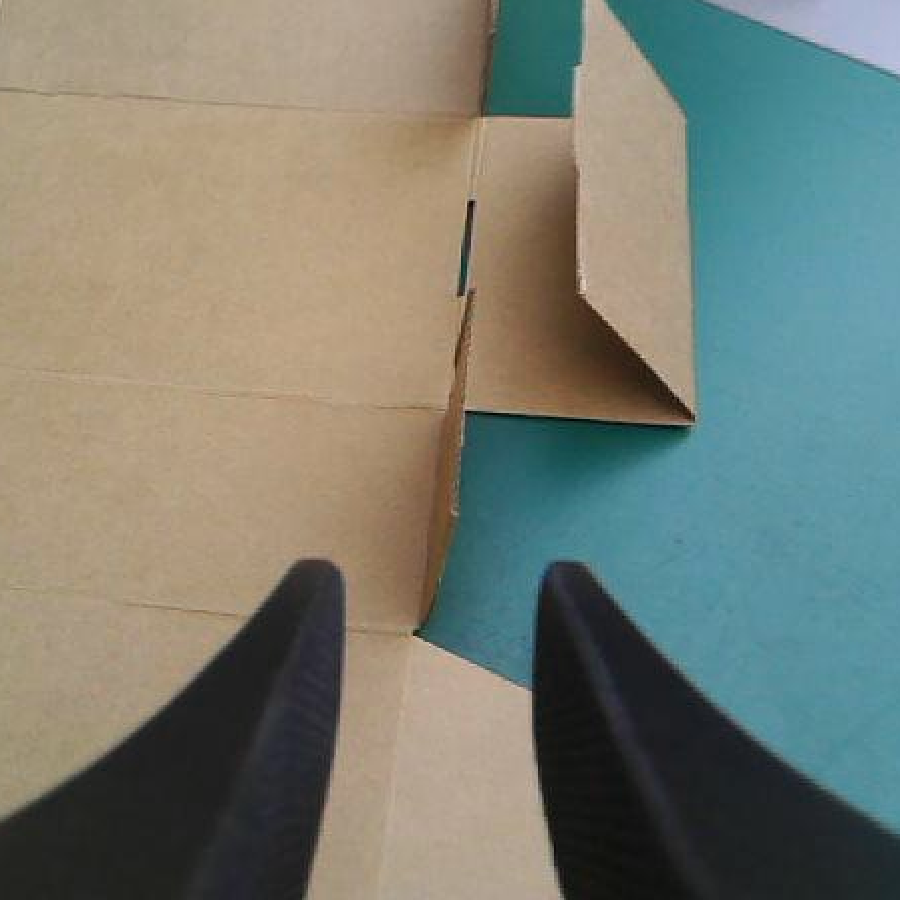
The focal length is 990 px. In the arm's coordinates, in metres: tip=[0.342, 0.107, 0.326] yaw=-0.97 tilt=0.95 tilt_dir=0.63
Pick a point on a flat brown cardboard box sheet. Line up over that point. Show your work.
Flat brown cardboard box sheet: at (188, 254)
Spot straight below the gripper: (442, 884)
Gap right in the image ~ -0.124 m
Gap up in the image ~ 0.265 m
Image right, in the arm's axes = (cos(yaw), sin(yaw)) = (cos(-0.97), sin(-0.97)) = (0.565, -0.825)
Image up, in the arm's axes = (-sin(yaw), cos(yaw)) = (0.825, 0.565)
Move = gap right * image right + gap up * image up = -0.124 * (0.565, -0.825) + 0.265 * (0.825, 0.565) = (0.149, 0.252) m
Target = tip + move = (0.342, 0.107) + (0.149, 0.252) = (0.491, 0.359) m
Length of the move = sqrt(0.149**2 + 0.252**2) = 0.293 m
Lined up before the move (within 0.02 m)? 0.293 >= 0.02, so no
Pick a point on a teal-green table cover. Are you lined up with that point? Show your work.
Teal-green table cover: at (872, 458)
Spot straight below the gripper: (442, 884)
Gap right in the image ~ 0.173 m
Gap up in the image ~ 0.158 m
Image right, in the arm's axes = (cos(yaw), sin(yaw)) = (cos(-0.97), sin(-0.97)) = (0.565, -0.825)
Image up, in the arm's axes = (-sin(yaw), cos(yaw)) = (0.825, 0.565)
Move = gap right * image right + gap up * image up = 0.173 * (0.565, -0.825) + 0.158 * (0.825, 0.565) = (0.228, -0.053) m
Target = tip + move = (0.342, 0.107) + (0.228, -0.053) = (0.570, 0.054) m
Length of the move = sqrt(0.228**2 + (-0.053)**2) = 0.234 m
Lined up (within 0.02 m)? 0.234 >= 0.02, so no
